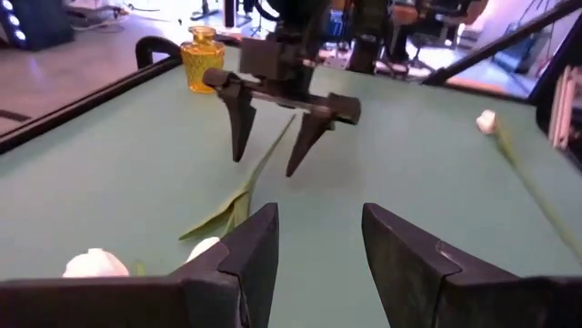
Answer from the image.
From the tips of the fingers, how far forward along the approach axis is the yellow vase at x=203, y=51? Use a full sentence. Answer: Looking down the gripper's axis, the fingertips are behind the yellow vase at x=203, y=51 by 414 mm.
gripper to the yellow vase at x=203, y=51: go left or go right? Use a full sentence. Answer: The side of the gripper that the yellow vase at x=203, y=51 is on is the left.
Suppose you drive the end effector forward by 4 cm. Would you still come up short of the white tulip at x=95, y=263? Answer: Yes.
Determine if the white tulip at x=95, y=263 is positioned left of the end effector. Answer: Yes.
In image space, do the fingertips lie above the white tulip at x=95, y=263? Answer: Yes.
